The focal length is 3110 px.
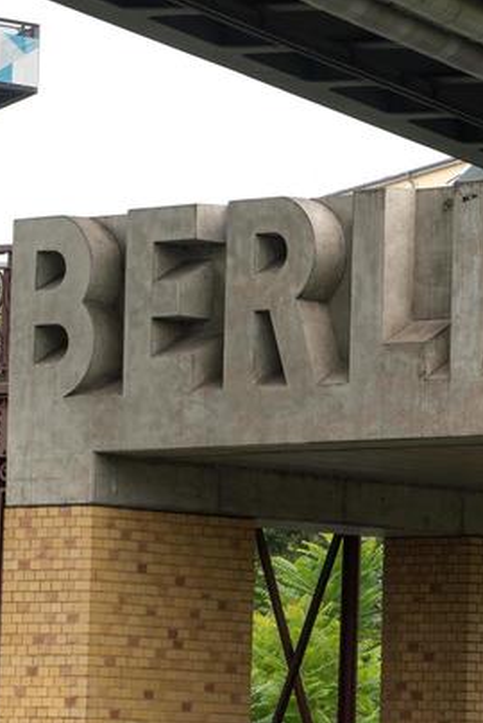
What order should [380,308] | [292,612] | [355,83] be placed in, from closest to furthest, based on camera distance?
[380,308] → [355,83] → [292,612]

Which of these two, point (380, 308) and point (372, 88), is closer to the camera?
point (380, 308)

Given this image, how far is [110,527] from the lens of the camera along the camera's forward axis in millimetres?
25896

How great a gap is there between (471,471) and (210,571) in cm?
267

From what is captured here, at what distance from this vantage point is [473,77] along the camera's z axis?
35204 mm

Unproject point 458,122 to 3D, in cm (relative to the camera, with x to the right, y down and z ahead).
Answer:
(273, -299, 3893)

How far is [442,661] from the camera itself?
30.5 meters

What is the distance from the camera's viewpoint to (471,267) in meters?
23.9

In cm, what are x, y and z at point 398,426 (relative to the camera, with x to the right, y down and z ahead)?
(122, 51, 2427)

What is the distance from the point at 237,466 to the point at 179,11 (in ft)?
27.4

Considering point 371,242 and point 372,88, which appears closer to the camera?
point 371,242

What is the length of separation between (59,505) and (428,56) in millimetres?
9281

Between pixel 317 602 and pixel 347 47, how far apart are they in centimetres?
699

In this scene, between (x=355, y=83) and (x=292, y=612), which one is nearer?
(x=355, y=83)

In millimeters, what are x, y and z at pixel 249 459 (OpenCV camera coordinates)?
(69, 826, 26473)

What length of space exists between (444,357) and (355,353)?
0.73 metres

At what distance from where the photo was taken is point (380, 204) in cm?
2443

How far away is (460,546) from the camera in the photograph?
3053 cm

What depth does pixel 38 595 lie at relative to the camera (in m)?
25.9

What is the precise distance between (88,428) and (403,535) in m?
5.70

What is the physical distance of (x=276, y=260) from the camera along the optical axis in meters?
25.2

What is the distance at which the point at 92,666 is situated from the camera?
25442mm

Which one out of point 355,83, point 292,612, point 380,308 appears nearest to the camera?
point 380,308
